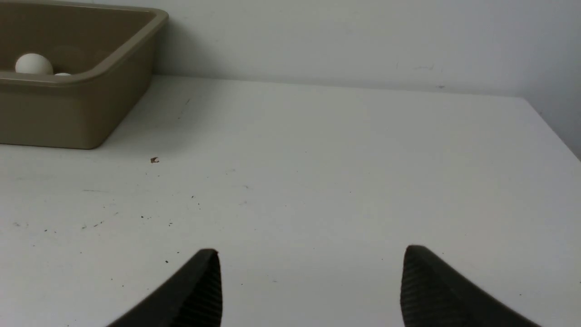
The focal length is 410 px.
depth of the small brown fleck seen at (154, 159)

42.9 cm.

How far away from the viewer does the spot at pixel (311, 182) sit?

40.6 cm.

how far is the spot at pixel (117, 283) from the small brown fleck seen at (154, 159) in real life

16.3 cm.

Distance of the spot at pixel (10, 50) from the lens?

55.0 cm.

